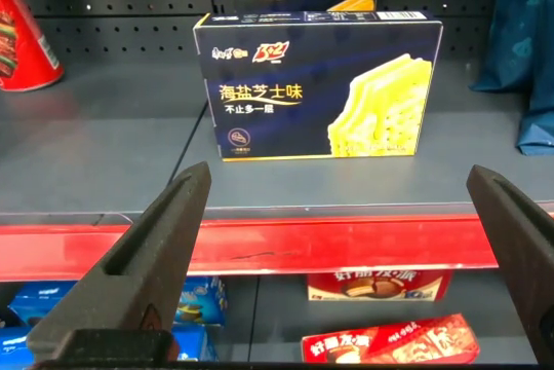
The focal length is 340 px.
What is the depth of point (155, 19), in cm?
52.1
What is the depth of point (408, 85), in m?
0.310
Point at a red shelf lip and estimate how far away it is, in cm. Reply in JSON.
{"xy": [416, 242], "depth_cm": 28.4}
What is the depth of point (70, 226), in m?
0.275
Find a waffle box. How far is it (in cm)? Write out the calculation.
Pixel: (317, 76)
Opposite edges: (207, 88), (430, 82)
Apparent size = √((430 - 207)² + (88 - 82)²) = 223 px
True size ≈ 20.4 cm
Depth = focal length × true size / apparent size = 340 × 20.4 / 223 = 31.1 cm
